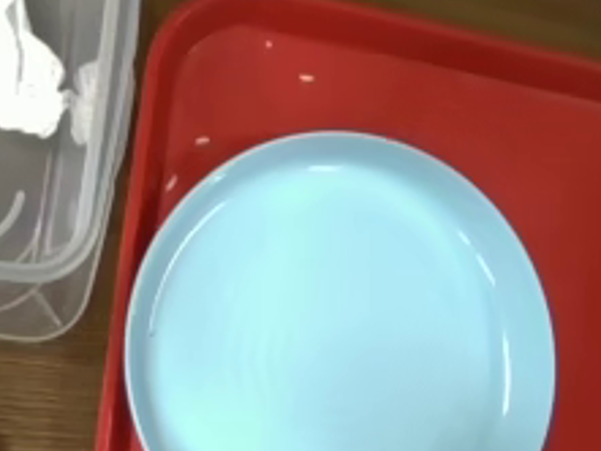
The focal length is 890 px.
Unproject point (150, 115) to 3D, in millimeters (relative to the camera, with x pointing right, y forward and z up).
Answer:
(-62, 360, 45)

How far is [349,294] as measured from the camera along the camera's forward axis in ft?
1.24

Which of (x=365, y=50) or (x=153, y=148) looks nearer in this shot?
(x=153, y=148)

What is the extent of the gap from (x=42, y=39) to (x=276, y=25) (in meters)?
0.10

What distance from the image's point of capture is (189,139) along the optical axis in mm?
372

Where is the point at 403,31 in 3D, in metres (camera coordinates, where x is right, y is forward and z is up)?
(0.044, 0.404, 0.085)

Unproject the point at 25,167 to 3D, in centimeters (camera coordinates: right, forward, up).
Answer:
(-10.9, 34.2, 2.3)

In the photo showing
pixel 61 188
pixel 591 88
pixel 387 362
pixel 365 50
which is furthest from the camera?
pixel 591 88

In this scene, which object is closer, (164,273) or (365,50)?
(164,273)

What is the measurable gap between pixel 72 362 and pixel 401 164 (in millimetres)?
161

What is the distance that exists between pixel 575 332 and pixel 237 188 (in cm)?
17.3

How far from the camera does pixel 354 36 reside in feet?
1.32

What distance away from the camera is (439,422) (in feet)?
1.25

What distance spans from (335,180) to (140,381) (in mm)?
120

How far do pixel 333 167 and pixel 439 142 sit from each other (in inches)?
2.31

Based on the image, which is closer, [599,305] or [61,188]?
[61,188]

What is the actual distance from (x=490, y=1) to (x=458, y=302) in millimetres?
150

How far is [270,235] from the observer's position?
372mm

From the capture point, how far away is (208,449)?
0.35 m

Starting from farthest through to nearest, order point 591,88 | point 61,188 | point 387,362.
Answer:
point 591,88 → point 387,362 → point 61,188

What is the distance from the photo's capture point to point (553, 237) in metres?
0.42

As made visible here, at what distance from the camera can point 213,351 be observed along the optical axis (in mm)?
354

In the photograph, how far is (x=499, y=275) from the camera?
1.293 ft
